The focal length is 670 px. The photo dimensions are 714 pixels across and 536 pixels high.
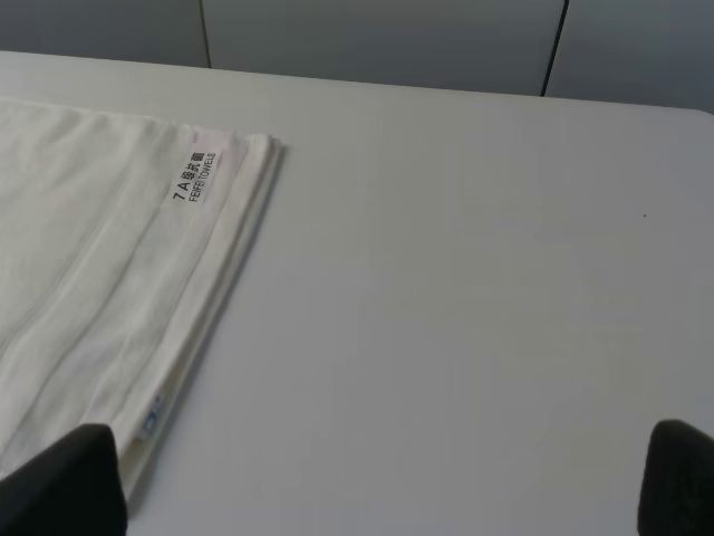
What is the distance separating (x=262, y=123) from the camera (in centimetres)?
60.8

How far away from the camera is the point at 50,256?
0.491m

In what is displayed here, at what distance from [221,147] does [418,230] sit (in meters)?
0.190

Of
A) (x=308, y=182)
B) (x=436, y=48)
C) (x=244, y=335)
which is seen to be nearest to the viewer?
(x=244, y=335)

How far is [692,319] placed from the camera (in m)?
0.472

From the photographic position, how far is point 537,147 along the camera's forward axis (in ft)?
1.949

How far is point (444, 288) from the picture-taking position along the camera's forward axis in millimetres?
484

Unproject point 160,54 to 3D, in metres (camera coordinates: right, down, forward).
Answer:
(-0.211, -0.237, 0.737)

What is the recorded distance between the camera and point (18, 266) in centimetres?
48.4

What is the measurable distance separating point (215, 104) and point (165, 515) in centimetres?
38.4

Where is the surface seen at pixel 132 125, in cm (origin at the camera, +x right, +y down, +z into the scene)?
(-19.6, -12.9, 59.6)

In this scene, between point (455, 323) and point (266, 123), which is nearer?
point (455, 323)

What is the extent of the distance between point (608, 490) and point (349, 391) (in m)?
0.160

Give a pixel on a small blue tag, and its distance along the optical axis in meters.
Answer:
[153, 415], 0.409 meters

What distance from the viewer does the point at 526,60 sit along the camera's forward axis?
0.703 meters

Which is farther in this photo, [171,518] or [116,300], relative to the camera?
[116,300]

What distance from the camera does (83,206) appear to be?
52.9 centimetres

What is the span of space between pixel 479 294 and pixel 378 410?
0.121m
